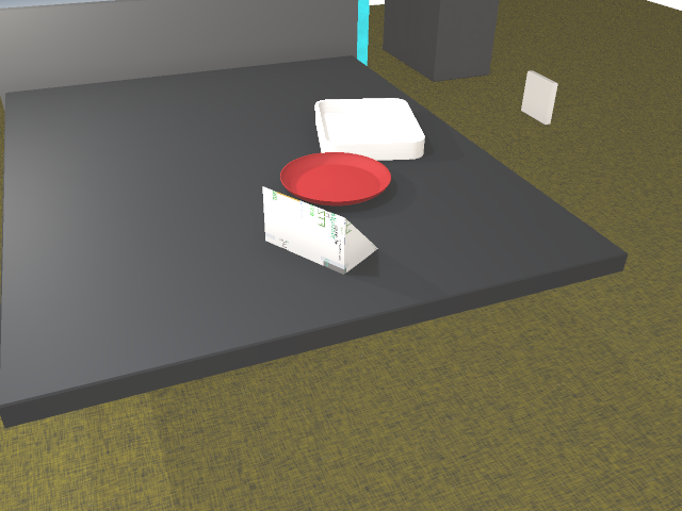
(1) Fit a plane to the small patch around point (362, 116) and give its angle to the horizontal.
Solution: 2°
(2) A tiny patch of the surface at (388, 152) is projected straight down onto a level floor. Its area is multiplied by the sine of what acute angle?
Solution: 0°
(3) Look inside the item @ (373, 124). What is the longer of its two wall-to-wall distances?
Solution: 190 mm
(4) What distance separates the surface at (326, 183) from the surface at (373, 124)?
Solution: 245 mm
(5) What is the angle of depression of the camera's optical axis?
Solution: 33°
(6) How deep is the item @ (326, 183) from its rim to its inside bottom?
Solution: 14 mm
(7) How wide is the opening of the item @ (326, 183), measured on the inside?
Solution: 160 mm
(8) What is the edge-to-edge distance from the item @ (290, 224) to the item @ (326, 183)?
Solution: 30 mm
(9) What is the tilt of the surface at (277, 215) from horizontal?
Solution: 90°
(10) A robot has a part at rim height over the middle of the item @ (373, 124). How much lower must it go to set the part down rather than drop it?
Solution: 24 mm
